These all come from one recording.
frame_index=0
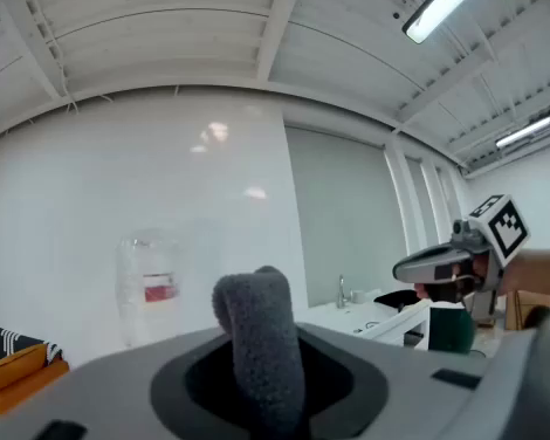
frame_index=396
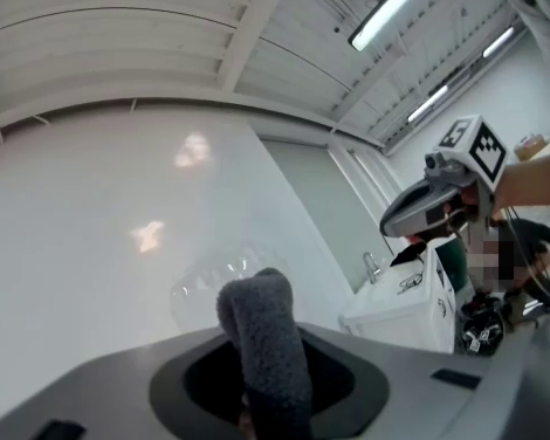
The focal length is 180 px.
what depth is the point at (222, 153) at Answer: Maybe 1.16 meters.
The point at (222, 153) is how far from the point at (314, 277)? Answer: About 1.01 meters, straight-line.
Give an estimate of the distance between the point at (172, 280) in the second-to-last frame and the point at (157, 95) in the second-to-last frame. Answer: It comes to 1.62 meters.
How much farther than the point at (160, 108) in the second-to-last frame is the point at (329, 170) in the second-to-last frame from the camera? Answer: Estimated 0.49 meters.
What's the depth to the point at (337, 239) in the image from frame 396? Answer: It's 1.50 meters away.
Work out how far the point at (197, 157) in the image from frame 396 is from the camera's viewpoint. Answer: 1.03 meters or so.
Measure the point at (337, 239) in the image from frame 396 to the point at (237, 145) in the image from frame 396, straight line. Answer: About 1.13 meters.
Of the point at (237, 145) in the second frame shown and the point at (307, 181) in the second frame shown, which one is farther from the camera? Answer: It's the point at (307, 181) in the second frame shown.
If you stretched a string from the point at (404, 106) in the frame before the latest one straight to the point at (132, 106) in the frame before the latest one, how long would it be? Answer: Roughly 2.97 meters in a straight line.
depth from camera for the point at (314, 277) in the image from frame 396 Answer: The point at (314, 277) in the image from frame 396 sits about 1.00 meters away.
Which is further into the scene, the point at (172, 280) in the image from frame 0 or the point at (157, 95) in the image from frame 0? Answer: The point at (157, 95) in the image from frame 0 lies farther out.
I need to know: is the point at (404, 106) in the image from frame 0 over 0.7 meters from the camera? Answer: Yes
